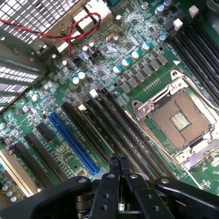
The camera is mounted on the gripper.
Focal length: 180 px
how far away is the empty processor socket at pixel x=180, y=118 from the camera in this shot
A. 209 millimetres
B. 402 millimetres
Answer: A. 209 millimetres
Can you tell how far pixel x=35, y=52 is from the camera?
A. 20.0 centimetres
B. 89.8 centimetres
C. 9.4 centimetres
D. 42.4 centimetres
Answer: A. 20.0 centimetres
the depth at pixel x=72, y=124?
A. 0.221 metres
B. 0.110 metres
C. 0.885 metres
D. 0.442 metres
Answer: A. 0.221 metres
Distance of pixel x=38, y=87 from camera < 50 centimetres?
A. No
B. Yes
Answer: B. Yes
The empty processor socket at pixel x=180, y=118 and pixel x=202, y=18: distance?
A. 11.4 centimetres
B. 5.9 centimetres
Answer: A. 11.4 centimetres
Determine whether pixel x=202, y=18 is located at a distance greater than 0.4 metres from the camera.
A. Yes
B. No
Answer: B. No
